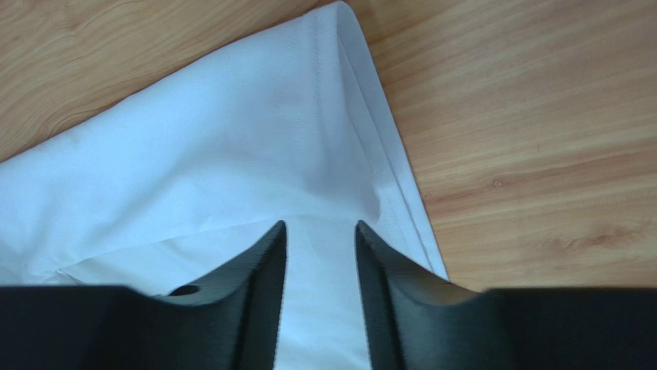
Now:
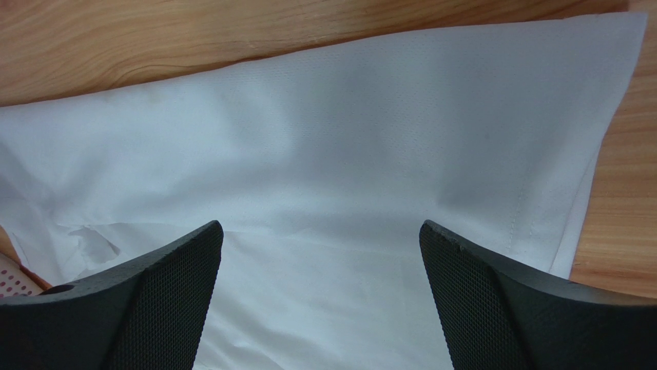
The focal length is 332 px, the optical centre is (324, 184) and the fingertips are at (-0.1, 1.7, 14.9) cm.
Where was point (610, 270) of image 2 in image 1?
[448, 194]
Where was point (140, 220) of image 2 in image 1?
[101, 251]
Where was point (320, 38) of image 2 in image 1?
[175, 66]
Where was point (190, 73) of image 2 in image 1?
[97, 113]
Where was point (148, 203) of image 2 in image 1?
[101, 234]
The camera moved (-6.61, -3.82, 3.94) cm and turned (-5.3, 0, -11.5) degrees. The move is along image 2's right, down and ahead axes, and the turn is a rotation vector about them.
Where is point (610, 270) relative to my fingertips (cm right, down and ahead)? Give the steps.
In image 1: (448, 194)
Lens distortion: small
With the camera's turn undone = (448, 194) rotated by (5.3, 0, 11.5) degrees = (446, 188)
Shift in x = 446 − 610 = -164 px
Pixels from centre = 446 − 324 = 122 px
Depth = (focal length × move right − pixels from centre × move ahead) / shift = (332 × (-6.61) − 122 × 3.94) / (-164) = (-2194.52 − 480.68) / (-164) = -2675.2 / (-164) = 16.3 cm
Right of the camera ≈ 14.3 cm
Down from the camera ≈ 4.3 cm
From the fingertips = (right, down, depth) − fingertips = (14.3, 4.3, 16.3) − (-0.1, 1.7, 14.9) = (14.4, 2.6, 1.4) cm
Would the fingertips close on that exact spot? no
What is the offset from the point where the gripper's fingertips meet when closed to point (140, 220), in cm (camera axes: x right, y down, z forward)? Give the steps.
In image 1: (101, 251)
Lens distortion: small
With the camera's turn undone = (101, 251) rotated by (5.3, 0, 11.5) degrees = (97, 175)
Shift in y = 175 − 220 = -45 px
Pixels from centre = 175 − 184 = -9 px
Depth = (focal length × move down − pixels from centre × move ahead) / shift = (332 × (-3.82) − (-9) × 3.94) / (-45) = (-1268.24 − (-35.46)) / (-45) = -1232.78 / (-45) = 27.4 cm
Right of the camera = (x − centre x) × depth / focal length = (140 − 324) × 27.4 / 332 = -15.2 cm
Down from the camera = (y − centre y) × depth / focal length = (220 − 184) × 27.4 / 332 = 3.0 cm
From the fingertips = (right, down, depth) − fingertips = (-15.2, 3.0, 27.4) − (-0.1, 1.7, 14.9) = (-15.1, 1.3, 12.5) cm
Would the fingertips close on that exact spot? no
